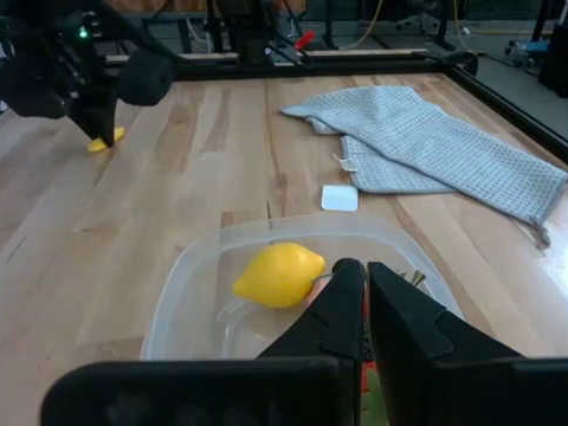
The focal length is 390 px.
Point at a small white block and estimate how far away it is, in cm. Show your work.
Pixel: (340, 194)
Endpoints: (322, 198), (357, 198)
Apparent size = 357 - 322 = 35 px
Physical size ≈ 3.6 cm
Distance = focal length × physical size / apparent size = 390 × 3.6 / 35 = 40.1 cm
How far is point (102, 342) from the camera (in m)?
0.25
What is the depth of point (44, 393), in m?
0.22
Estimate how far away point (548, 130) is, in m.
0.51
